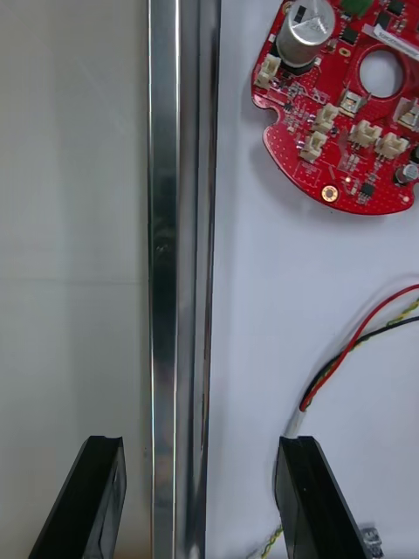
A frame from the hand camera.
Would you say the point at (115,371) sits under 3 inches away from the camera?

no

Give me the direct distance from the point at (115,371) to the point at (174,70). I need it in inches.

~5.2 inches

Give me the direct distance from the point at (202,477) to the point at (172,63). I need it in inches.

~7.5 inches

How long would a straight line from the point at (344,127) to the point at (89,352) be, in inches?

~5.8 inches

How far into the scene is the point at (319,85), counting from the camera, in inches?

~5.0 inches

Can you tell how far the point at (202,477) is from the camera, in inches?

~7.2 inches

Work out how far the point at (344,127) is from the camera's viewpoint. I need it in inches.

~5.0 inches

Say whether the point at (174,70) is located less than 2 inches from the camera that shot this.

no

